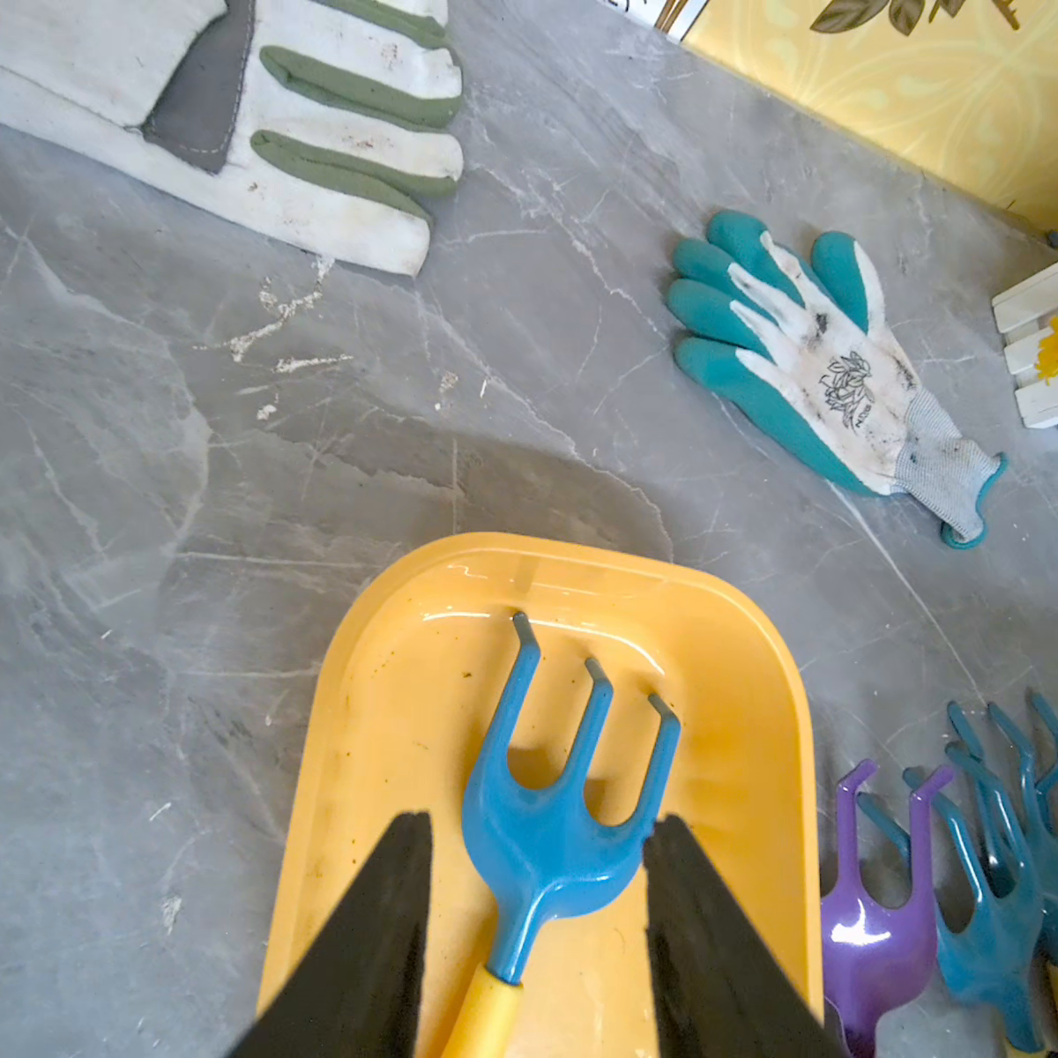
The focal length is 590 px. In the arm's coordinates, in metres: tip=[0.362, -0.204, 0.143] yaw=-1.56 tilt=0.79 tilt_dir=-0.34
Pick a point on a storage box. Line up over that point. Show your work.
Storage box: at (391, 696)
Going straight down, the gripper lands at: (407, 754)
Gap right in the image ≈ -0.007 m
Gap up in the image ≈ 0.020 m
Image right, in the arm's axes = (cos(yaw), sin(yaw)) = (cos(-1.56), sin(-1.56)) = (0.011, -1.000)
Image up, in the arm's axes = (-sin(yaw), cos(yaw)) = (1.000, 0.011)
Move = gap right × image right + gap up × image up = -0.007 × (0.011, -1.000) + 0.020 × (1.000, 0.011) = (0.020, 0.007) m
New position = tip + move = (0.362, -0.204) + (0.020, 0.007) = (0.382, -0.197) m
Distance to move = √(0.020² + 0.007²) = 0.021 m
Already lined up (within 0.02 m)? 0.021 ≥ 0.02, so no
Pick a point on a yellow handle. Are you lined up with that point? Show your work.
Yellow handle: at (486, 1020)
Going straight down, the gripper lands at: (407, 754)
Gap right in the image ≈ 0.026 m
Gap up in the image ≈ -0.075 m
Image right, in the arm's axes = (cos(yaw), sin(yaw)) = (cos(-1.56), sin(-1.56)) = (0.011, -1.000)
Image up, in the arm's axes = (-sin(yaw), cos(yaw)) = (1.000, 0.011)
Move = gap right × image right + gap up × image up = 0.026 × (0.011, -1.000) + (-0.075) × (1.000, 0.011) = (-0.075, -0.027) m
New position = tip + move = (0.362, -0.204) + (-0.075, -0.027) = (0.287, -0.231) m
Distance to move = √((-0.075)² + (-0.027)²) = 0.080 m
Lined up (within 0.02 m)? 0.080 ≥ 0.02, so no
